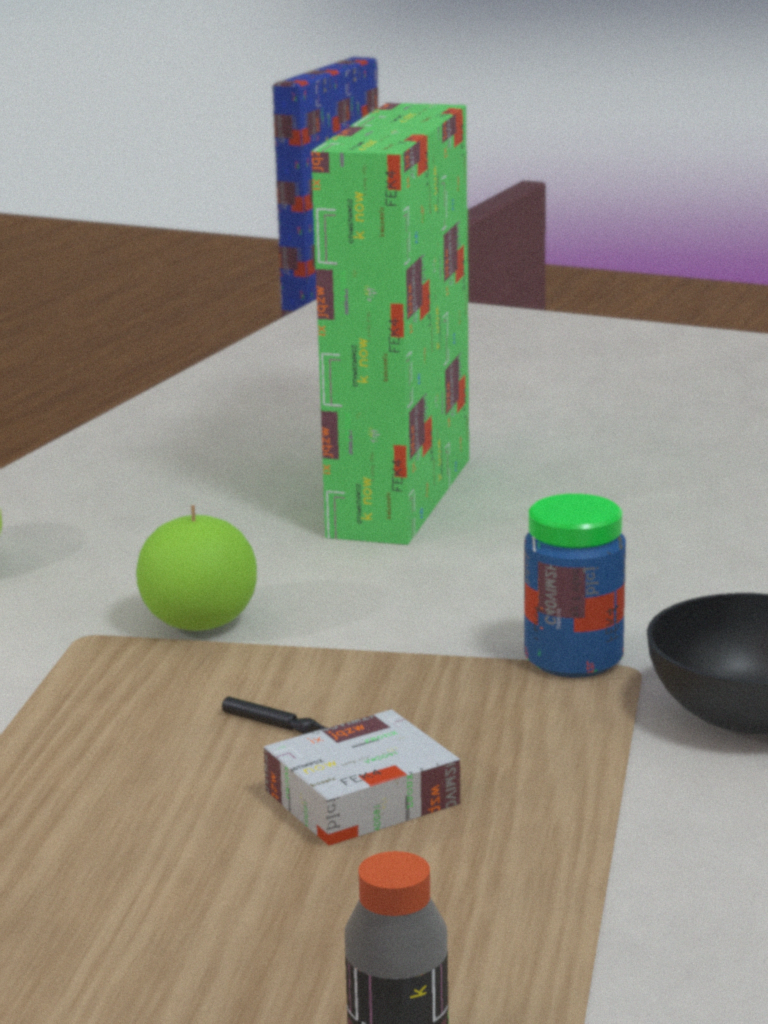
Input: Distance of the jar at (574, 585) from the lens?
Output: 123 centimeters
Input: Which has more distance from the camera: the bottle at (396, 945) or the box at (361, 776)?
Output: the box
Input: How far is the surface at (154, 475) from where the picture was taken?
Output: 161 centimeters
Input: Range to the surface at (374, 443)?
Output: 144 centimeters
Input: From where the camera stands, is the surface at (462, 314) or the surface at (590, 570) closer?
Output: the surface at (590, 570)
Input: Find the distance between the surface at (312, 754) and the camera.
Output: 111 centimeters
